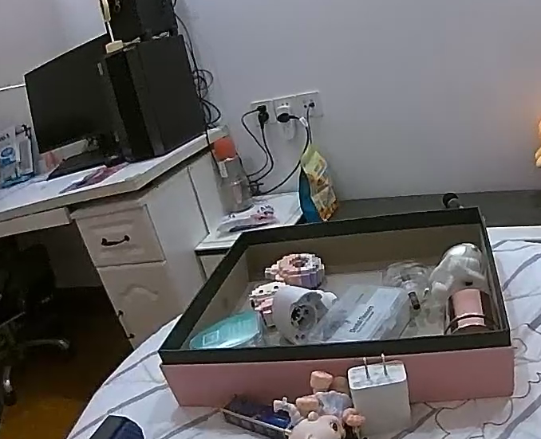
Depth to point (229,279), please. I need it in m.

0.54 m

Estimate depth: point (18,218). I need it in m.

1.60 m

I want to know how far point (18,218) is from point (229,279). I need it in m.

1.37 m

